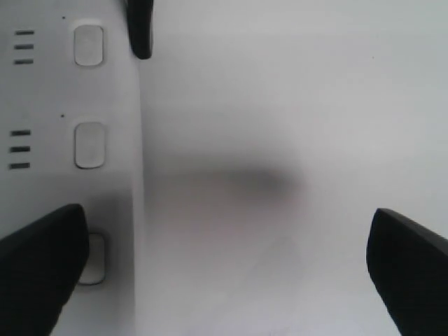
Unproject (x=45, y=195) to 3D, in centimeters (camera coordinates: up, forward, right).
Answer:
(-1.5, 12.1, -6.2)

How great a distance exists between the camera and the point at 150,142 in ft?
0.506

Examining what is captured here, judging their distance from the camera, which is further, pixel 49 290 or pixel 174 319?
pixel 174 319

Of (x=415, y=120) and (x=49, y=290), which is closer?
(x=49, y=290)

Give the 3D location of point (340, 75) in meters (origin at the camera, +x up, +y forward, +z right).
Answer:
(0.037, 0.164, 0.055)

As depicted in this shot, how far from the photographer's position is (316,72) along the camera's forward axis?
0.537ft

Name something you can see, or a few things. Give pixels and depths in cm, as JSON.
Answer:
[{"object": "switch", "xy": [94, 259], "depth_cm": 11.7}]

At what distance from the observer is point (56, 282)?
0.103 m

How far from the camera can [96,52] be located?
0.131 meters

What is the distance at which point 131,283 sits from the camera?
11.8cm

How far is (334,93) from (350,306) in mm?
94

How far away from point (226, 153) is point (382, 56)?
89 mm

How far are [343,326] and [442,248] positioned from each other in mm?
75

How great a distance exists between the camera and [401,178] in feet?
0.516

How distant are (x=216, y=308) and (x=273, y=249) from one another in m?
0.034

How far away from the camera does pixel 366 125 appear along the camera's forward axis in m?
0.161

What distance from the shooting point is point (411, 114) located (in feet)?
0.533
